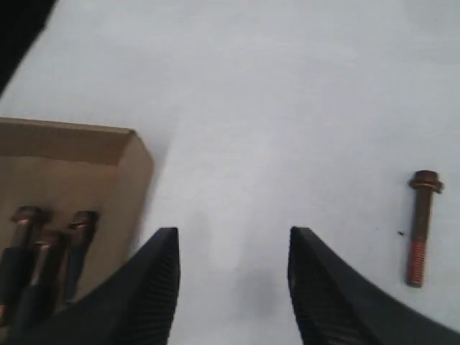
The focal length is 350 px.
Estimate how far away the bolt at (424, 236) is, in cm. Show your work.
Actual span ≈ 6.9 cm
Opposite edges: (424, 275), (426, 170)
Span in pixels = sqrt((426 - 424)^2 + (275 - 170)^2) = 105 px
Distance from the camera = focal length * actual span / span in pixels = 350 * 6.9 / 105 = 23.0 cm
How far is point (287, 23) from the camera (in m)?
0.334
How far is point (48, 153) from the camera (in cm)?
27.2
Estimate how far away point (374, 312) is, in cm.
7.0
